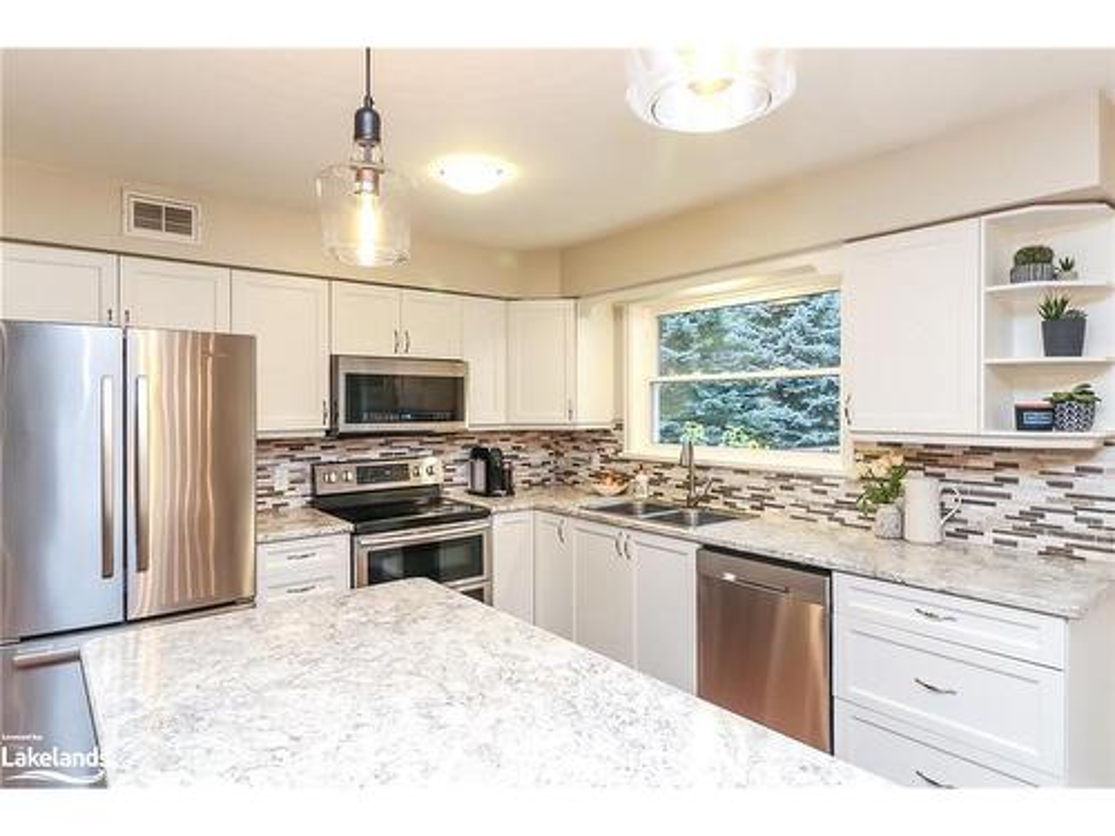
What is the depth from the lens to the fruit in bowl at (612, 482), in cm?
382.4
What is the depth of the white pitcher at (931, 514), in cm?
246.3
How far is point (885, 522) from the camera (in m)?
2.564
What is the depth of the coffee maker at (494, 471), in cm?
383.8
